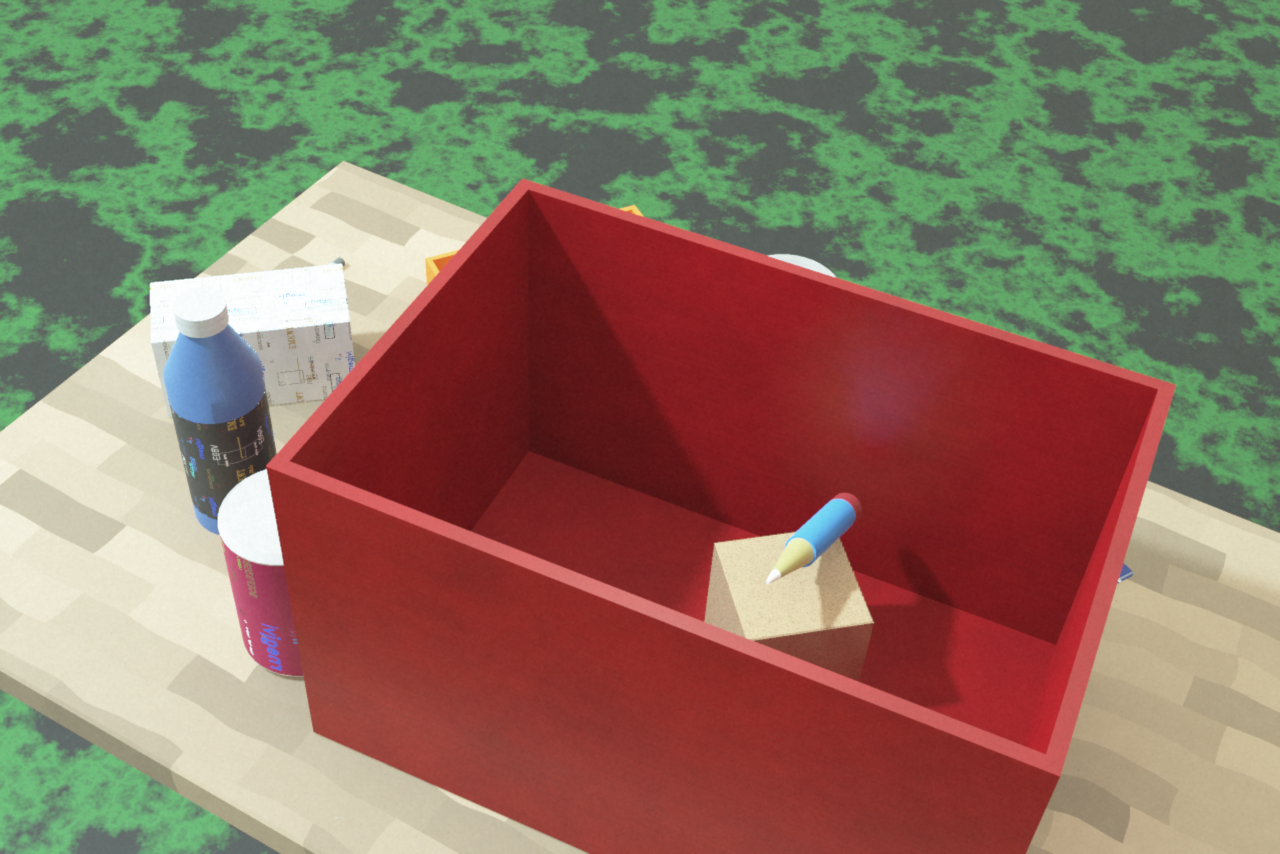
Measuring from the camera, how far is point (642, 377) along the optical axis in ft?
3.081

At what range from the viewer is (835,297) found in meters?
0.835

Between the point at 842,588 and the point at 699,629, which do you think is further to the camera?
the point at 842,588

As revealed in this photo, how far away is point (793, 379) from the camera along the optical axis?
0.887 meters

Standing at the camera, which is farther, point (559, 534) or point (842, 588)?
point (559, 534)

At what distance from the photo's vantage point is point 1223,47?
2800 millimetres

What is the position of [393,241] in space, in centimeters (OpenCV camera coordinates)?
(-19.3, -14.5, 119.3)

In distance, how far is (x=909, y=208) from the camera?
2398 mm

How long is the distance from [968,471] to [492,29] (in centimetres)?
203.4

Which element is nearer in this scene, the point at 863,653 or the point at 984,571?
the point at 863,653

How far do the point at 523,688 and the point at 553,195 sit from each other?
0.960 feet

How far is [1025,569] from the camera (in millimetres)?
906

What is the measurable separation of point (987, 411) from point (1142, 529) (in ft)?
0.781

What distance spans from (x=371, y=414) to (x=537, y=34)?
205.0cm

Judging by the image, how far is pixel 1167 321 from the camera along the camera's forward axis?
223.2 cm

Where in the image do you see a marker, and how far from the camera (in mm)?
[817, 535], 846 mm

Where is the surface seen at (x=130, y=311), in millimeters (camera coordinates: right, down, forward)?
(-715, -162, 2135)

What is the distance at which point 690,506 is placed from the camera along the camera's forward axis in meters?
0.998
